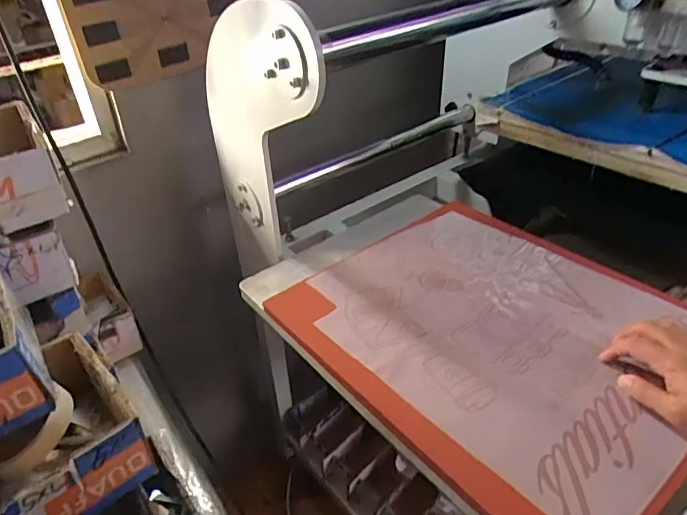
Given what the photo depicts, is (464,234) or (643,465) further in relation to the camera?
(464,234)

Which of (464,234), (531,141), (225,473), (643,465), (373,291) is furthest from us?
(225,473)

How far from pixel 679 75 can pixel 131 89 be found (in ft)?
2.84

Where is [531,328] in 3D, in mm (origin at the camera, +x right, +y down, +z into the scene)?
(231, 87, 624)

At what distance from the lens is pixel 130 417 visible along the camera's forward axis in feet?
1.28

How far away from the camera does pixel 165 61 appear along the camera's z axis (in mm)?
792

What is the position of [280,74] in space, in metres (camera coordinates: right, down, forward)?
(-0.077, -0.220, 0.583)

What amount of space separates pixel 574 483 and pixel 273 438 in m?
1.11

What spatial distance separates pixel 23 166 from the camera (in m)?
0.47

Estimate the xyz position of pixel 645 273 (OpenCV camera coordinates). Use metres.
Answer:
(0.531, 0.029, 0.910)

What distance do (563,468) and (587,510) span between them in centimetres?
3.9

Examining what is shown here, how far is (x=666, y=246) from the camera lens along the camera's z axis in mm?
900

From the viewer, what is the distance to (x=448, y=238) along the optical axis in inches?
31.40

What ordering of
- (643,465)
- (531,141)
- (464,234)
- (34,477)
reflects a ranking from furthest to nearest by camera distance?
1. (531,141)
2. (464,234)
3. (643,465)
4. (34,477)

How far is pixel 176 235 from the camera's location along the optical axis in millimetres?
977

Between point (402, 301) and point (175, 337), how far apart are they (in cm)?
66.9

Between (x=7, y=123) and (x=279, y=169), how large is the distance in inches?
25.87

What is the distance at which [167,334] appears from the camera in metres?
1.10

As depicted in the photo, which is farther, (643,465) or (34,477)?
(643,465)

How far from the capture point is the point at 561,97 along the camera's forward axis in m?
0.93

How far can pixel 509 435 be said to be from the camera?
50.2 centimetres

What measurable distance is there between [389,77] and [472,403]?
70.1cm

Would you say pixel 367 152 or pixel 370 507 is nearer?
pixel 367 152
